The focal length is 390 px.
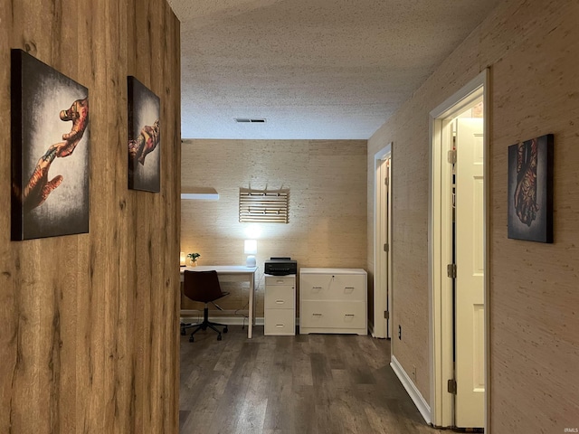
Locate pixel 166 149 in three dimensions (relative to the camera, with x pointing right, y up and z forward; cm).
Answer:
(-59, 32, 187)

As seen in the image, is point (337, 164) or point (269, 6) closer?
point (269, 6)

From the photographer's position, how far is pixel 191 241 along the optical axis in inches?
209

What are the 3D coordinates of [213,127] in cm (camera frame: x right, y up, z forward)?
(-87, 102, 446)

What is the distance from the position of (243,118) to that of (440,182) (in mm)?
2149

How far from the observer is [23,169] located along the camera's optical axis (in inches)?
33.8

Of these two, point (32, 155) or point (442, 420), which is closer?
point (32, 155)

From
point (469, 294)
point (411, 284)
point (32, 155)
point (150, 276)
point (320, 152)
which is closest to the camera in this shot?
point (32, 155)

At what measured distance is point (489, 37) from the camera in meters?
1.89

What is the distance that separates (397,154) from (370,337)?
2312 millimetres

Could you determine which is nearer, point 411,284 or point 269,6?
point 269,6

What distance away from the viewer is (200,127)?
14.5 feet

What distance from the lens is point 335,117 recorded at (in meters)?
3.91

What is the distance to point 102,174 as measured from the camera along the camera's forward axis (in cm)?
124

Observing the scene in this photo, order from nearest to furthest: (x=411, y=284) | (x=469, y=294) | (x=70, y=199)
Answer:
(x=70, y=199) → (x=469, y=294) → (x=411, y=284)

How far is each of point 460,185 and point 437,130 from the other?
407mm

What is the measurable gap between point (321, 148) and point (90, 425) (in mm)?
4508

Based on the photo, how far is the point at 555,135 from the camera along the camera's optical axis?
4.56 ft

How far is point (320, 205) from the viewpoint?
209 inches

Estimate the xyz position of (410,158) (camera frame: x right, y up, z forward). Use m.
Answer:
(1.01, 0.49, 3.25)

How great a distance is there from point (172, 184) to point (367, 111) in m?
2.33

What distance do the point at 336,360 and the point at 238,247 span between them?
2066 millimetres

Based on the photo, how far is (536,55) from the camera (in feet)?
4.95
